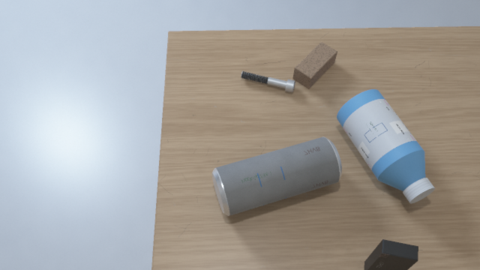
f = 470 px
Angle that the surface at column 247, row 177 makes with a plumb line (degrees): 81
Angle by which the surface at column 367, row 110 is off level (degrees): 20
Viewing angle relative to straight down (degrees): 31
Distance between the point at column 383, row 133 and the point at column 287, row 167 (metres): 0.11
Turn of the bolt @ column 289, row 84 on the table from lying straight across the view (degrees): 17
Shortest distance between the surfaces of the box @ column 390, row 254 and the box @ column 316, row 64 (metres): 0.23
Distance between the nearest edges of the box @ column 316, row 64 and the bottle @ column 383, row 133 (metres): 0.06
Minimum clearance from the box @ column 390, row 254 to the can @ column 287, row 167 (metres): 0.08
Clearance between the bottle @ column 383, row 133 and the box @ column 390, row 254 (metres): 0.06
